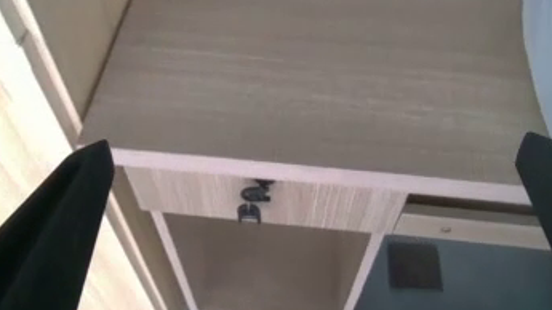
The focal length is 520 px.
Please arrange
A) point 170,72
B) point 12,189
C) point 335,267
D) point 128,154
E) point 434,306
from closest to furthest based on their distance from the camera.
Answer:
point 128,154, point 170,72, point 12,189, point 335,267, point 434,306

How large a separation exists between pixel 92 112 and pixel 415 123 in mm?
301

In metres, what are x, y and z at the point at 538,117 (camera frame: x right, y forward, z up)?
(0.247, 0.509, 0.035)

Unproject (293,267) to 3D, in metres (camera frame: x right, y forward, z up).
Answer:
(0.030, 1.025, -0.221)

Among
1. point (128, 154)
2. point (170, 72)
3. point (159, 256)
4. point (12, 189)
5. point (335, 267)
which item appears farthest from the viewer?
point (335, 267)

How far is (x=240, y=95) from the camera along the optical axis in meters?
0.508

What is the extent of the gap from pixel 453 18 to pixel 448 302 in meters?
0.734

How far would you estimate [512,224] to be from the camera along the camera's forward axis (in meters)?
0.546

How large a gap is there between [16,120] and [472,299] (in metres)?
0.990

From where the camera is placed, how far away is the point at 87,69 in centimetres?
49.0

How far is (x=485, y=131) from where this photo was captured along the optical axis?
495mm

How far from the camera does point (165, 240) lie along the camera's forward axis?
69.4cm

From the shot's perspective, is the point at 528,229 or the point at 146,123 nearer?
the point at 146,123

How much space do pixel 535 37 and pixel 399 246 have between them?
2.455ft

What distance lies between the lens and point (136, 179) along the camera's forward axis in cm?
53.5

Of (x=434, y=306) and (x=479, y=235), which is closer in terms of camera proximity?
(x=479, y=235)

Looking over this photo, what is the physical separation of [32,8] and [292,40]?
25.7 centimetres

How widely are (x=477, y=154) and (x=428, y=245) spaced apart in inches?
30.23

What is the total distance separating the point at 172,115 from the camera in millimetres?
490

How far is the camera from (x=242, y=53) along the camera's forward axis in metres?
0.540

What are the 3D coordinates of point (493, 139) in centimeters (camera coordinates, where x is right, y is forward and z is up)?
(19.7, 48.9, 1.3)

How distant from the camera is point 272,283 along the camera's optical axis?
1.004 m

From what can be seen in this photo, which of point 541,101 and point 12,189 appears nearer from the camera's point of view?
point 541,101
